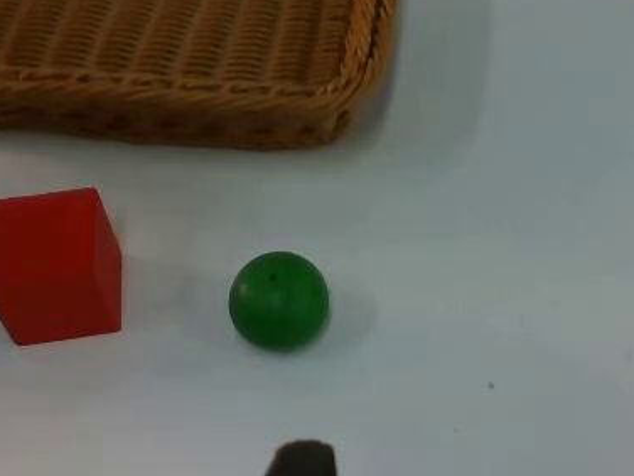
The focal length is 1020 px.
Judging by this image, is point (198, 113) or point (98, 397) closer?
point (98, 397)

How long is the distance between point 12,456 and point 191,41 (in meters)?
0.255

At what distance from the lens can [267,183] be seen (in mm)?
529

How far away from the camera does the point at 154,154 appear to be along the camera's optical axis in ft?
1.805

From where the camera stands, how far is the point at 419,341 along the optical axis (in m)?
0.458

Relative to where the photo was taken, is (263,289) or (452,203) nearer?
(263,289)

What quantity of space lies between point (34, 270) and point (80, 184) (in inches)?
4.29

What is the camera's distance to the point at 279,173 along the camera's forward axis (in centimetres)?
53.2

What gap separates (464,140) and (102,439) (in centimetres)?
23.5

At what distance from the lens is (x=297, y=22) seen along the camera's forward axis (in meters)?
0.589

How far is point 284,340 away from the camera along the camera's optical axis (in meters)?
0.445

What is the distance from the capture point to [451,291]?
473 millimetres

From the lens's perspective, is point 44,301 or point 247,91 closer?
point 44,301

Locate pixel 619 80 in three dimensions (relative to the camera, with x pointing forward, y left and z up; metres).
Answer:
(0.552, -0.164, 0.086)

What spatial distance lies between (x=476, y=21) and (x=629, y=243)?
18.2 centimetres

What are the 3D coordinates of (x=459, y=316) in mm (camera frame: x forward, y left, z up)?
(464, -65, -36)

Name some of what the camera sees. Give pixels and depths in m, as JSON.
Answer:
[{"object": "red cube", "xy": [51, 267], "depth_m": 0.441}, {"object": "green ball", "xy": [279, 297], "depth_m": 0.439}, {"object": "basket", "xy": [120, 5], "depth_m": 0.611}]

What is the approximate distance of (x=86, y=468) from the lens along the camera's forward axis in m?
0.435
